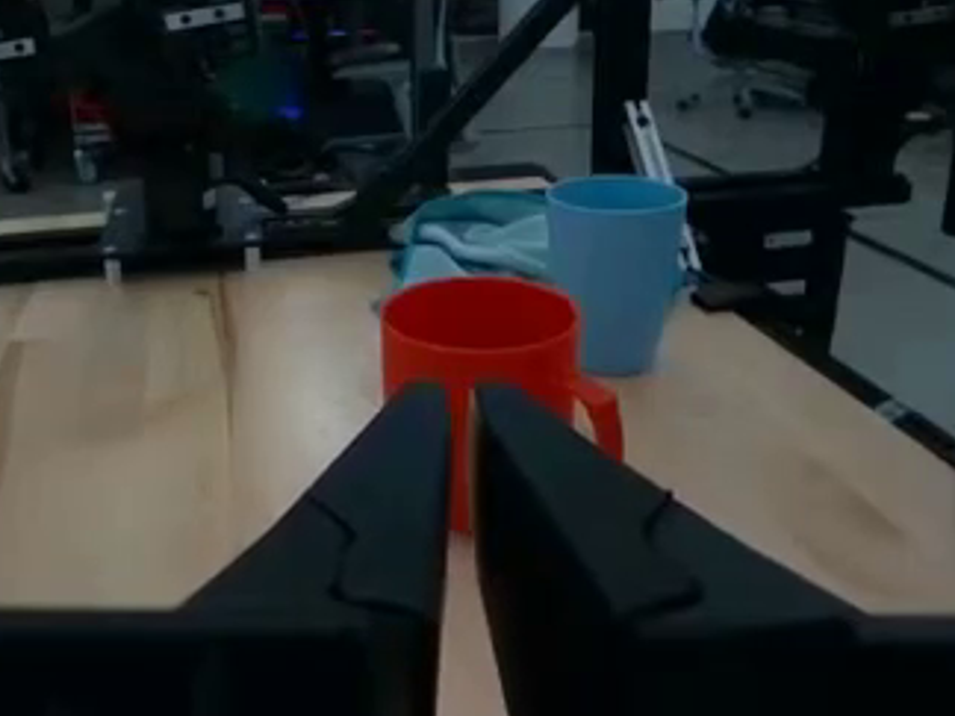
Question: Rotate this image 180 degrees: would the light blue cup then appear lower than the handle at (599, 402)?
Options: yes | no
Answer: yes

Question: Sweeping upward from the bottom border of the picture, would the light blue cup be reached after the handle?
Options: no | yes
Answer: yes

